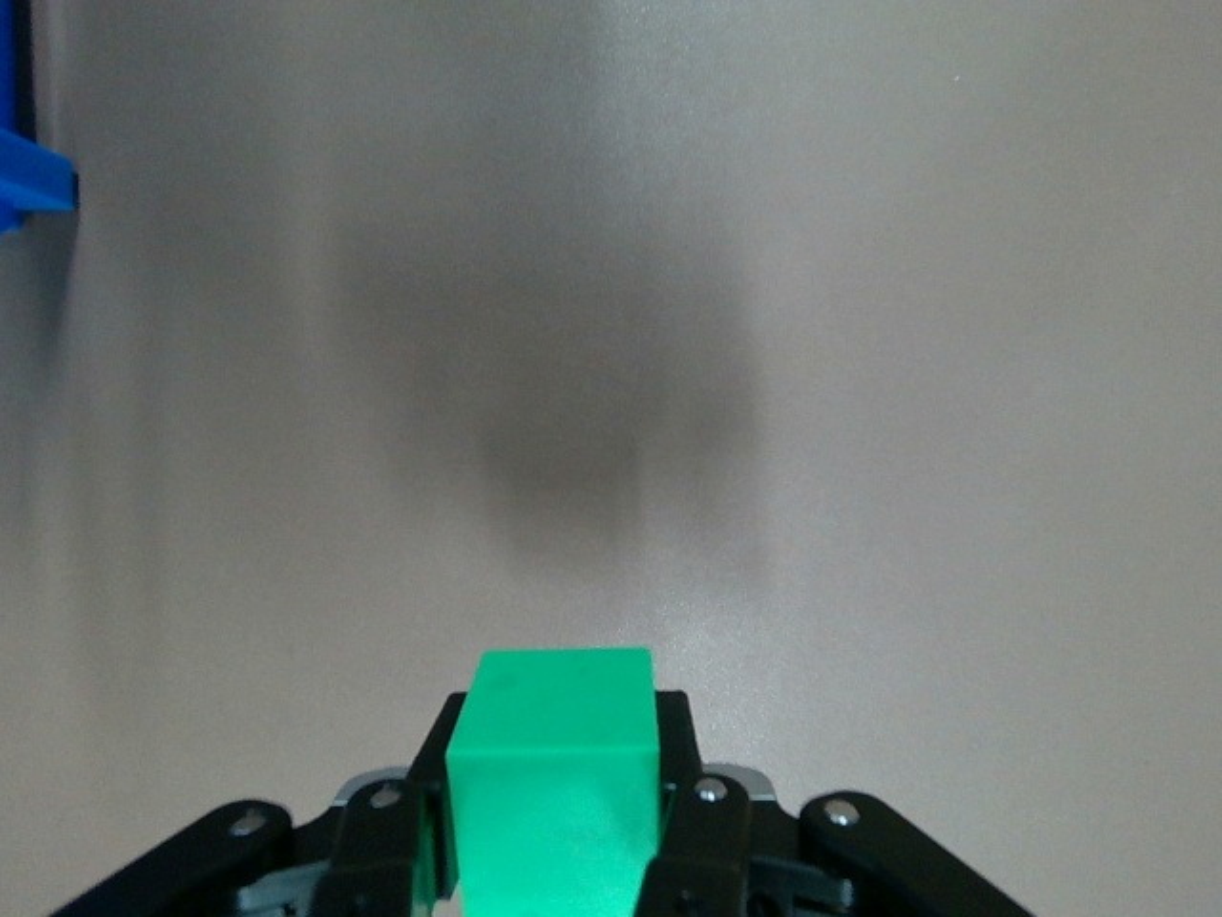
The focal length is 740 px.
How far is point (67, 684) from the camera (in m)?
0.260
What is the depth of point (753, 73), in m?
0.241
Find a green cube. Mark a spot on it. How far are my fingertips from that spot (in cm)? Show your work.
Where the fingertips would meet: pixel (567, 730), depth: about 16.4 cm
Green cube: pixel (554, 746), depth: about 11.9 cm
Ahead = object depth - fingertip depth = 11.9 - 16.4 = -4.5 cm
Right of the fingertips: about 0.1 cm
Down from the fingertips: about -1.4 cm
Distance = sqrt(ahead^2 + right^2 + down^2) = sqrt((-4.5)^2 + 0.1^2 + (-1.4)^2) = 4.7 cm
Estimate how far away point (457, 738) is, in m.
0.122
